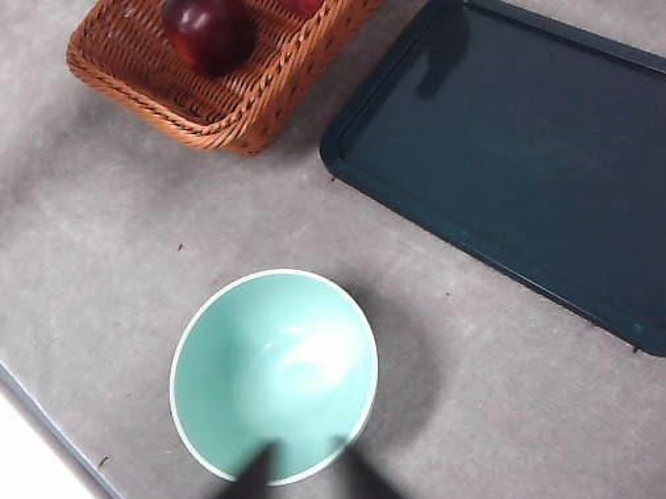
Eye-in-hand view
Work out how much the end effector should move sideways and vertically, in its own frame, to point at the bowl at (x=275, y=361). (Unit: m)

To center the bowl at (x=275, y=361) on the tool axis, the gripper moves 0.019 meters to the left and 0.092 meters down.

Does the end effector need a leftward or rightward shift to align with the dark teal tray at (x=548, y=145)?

Right, judging by the image.

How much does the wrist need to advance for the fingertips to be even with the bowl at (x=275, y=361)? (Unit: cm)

The bowl at (x=275, y=361) is 23.5 centimeters ahead.

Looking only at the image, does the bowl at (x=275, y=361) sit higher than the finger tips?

Yes.

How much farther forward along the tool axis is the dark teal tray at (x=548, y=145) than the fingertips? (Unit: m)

About 0.274 meters.

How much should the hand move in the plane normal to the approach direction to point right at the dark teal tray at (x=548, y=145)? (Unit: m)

You'd move 0.149 meters to the right and 0.036 meters up.

